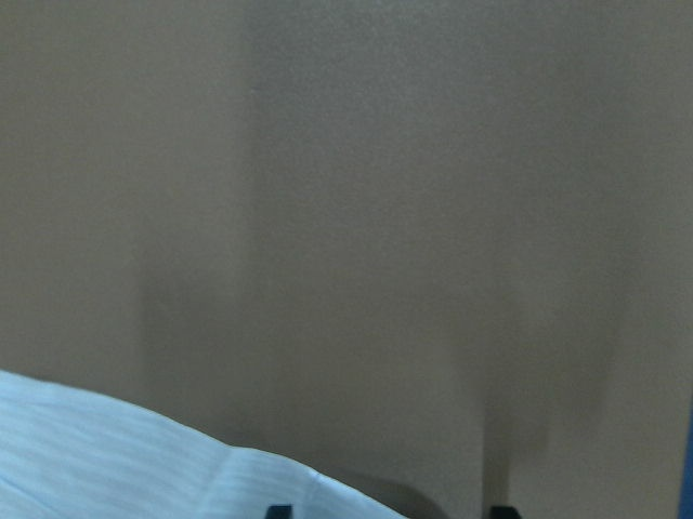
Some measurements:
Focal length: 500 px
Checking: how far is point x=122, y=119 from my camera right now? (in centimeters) 14.9 cm
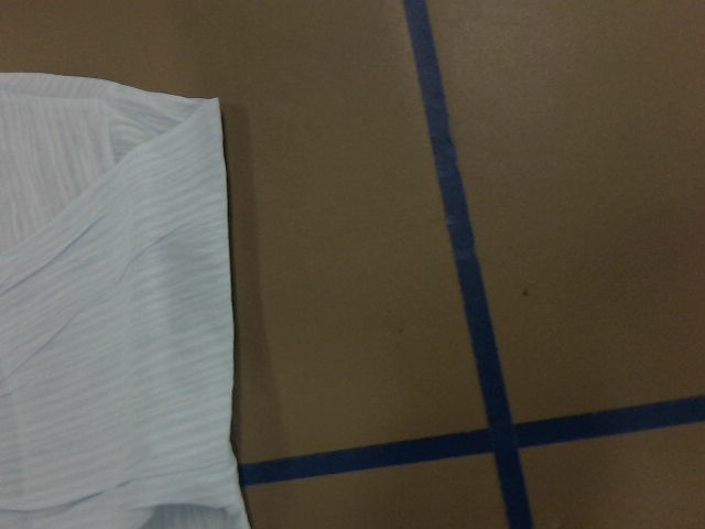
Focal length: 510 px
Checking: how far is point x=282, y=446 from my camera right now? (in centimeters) 23.0 cm
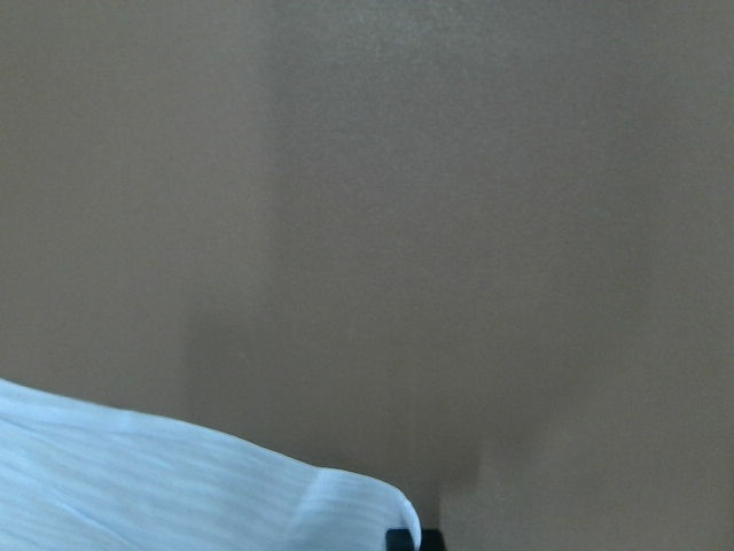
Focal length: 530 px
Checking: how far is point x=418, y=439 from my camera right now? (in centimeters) 16.1 cm
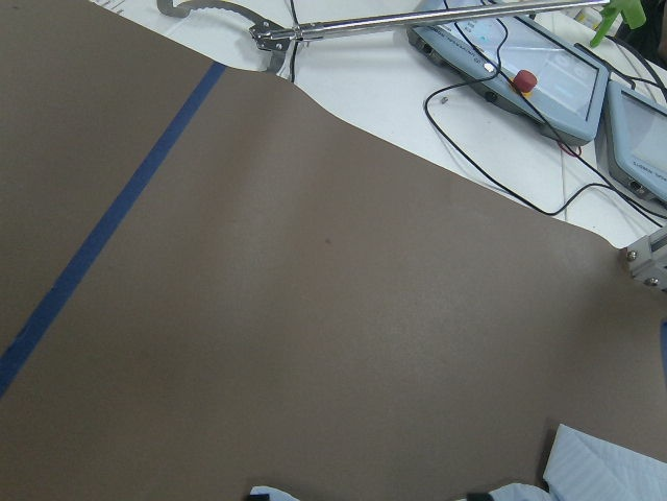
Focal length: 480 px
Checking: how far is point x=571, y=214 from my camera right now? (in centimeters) 60.0 cm
